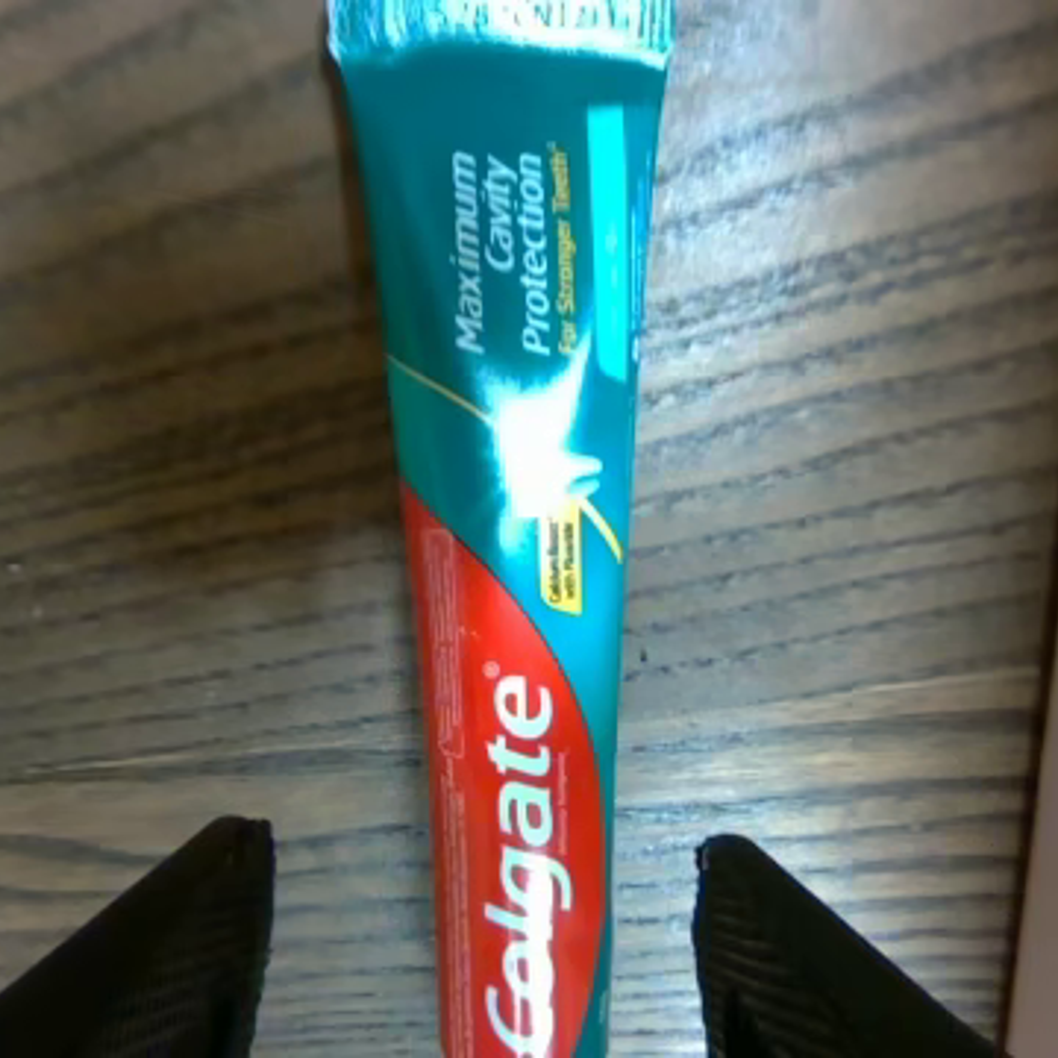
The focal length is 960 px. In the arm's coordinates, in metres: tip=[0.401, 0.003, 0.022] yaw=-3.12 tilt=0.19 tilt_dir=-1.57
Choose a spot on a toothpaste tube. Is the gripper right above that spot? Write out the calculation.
Toothpaste tube: pixel (506, 89)
Where the gripper would land: (468, 829)
Error right in the image ≈ 0.003 m
Error up in the image ≈ 0.074 m
Image right, in the arm's axes = (cos(yaw), sin(yaw)) = (cos(-3.12), sin(-3.12)) = (-1.000, -0.022)
Image up, in the arm's axes = (-sin(yaw), cos(yaw)) = (0.022, -1.000)
Move = error right · image right + error up · image up = 0.003 · (-1.000, -0.022) + 0.074 · (0.022, -1.000) = (-0.001, -0.074) m
Goal = tip + move = (0.401, 0.003) + (-0.001, -0.074) = (0.400, -0.071) m
Distance to move = √((-0.001)² + (-0.074)²) = 0.074 m
Lined up (within 0.02 m)? 0.074 ≥ 0.02, so no
